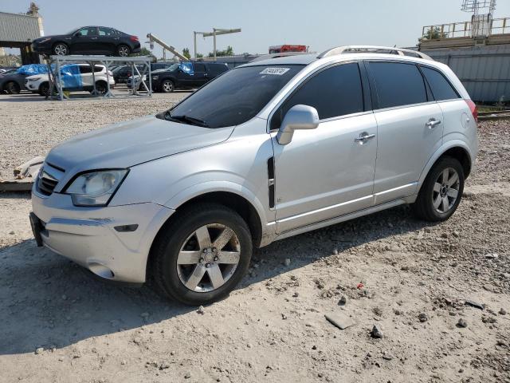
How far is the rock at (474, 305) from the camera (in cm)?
327.0
